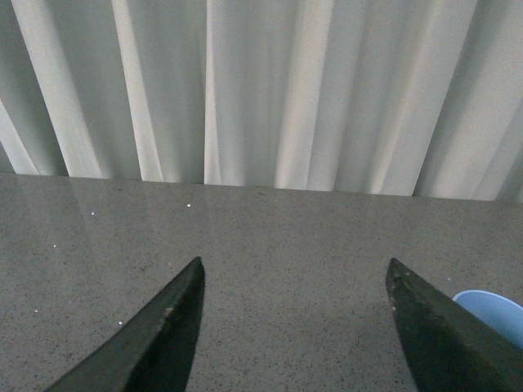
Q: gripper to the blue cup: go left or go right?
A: right
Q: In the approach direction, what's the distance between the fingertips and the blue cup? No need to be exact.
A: 135 mm
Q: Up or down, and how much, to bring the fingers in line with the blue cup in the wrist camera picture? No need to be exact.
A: down: 174 mm
